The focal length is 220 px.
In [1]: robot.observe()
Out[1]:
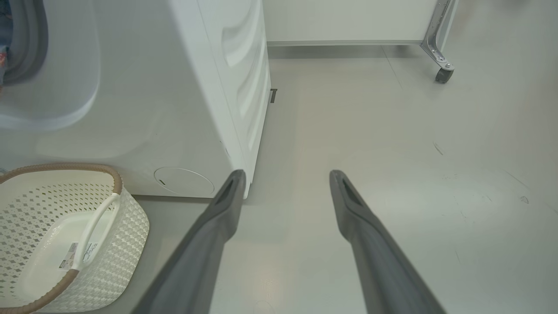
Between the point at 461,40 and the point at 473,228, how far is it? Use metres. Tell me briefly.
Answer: Just about 1.009 m.
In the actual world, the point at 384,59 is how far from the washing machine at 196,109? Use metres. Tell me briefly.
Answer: approx 0.897 m
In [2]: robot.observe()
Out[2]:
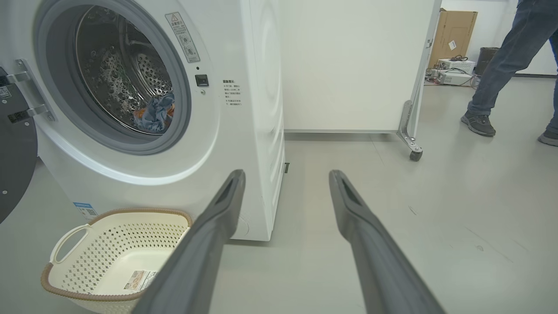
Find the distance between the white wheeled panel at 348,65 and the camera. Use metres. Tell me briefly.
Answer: 0.935 m, roughly.
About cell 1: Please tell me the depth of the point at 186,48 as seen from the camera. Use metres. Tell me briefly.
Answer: 0.222 m, roughly.
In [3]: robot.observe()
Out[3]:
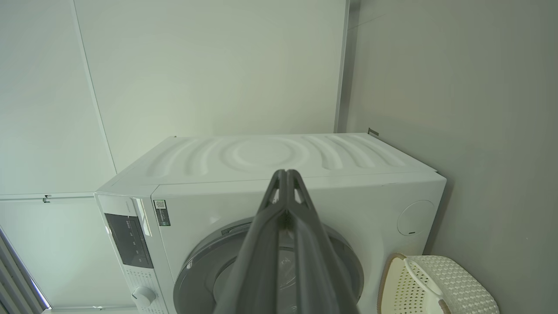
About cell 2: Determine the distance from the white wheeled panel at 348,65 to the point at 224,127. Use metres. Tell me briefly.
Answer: ~0.754 m
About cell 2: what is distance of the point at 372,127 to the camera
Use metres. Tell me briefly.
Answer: 1.096 m or so.
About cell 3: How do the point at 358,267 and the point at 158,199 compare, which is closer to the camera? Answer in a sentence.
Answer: The point at 158,199 is closer.
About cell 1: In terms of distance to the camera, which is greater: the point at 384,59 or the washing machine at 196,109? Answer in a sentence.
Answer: The farther one is the point at 384,59.
